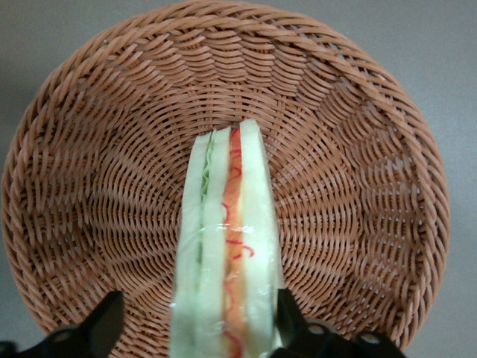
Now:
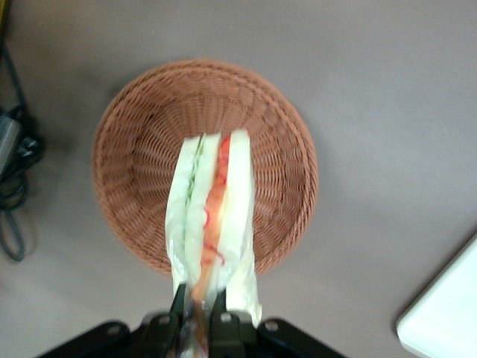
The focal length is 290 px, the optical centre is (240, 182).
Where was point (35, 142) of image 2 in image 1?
out of view
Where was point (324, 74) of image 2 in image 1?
[413, 25]
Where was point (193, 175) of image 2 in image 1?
moved
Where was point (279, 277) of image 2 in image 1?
out of view
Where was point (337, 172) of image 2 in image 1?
[448, 194]
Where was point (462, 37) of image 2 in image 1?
out of view
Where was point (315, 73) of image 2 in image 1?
[397, 26]
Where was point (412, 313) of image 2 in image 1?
out of view
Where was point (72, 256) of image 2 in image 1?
out of view
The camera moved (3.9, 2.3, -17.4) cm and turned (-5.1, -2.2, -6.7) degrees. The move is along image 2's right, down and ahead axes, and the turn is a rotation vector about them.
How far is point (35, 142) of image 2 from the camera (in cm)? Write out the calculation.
Same point in image 1: out of view, so can't triangulate
Depth by eye: about 41.2 cm
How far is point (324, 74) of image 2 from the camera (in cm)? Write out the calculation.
Same point in image 1: (413, 25)
Lens distortion: small
With the camera's turn undone = (413, 25) rotated by (5.1, 2.2, 6.7) degrees = (458, 9)
Shift in x = 458 - 324 = 134 px
Pixels from centre = 458 - 240 = 218 px
Depth = (focal length * move right - pixels from centre * move ahead) / shift = (290 * 3.9 - 218 * (-17.4)) / 134 = (1131 - (-3793.2)) / 134 = 4924.2 / 134 = 36.7 cm
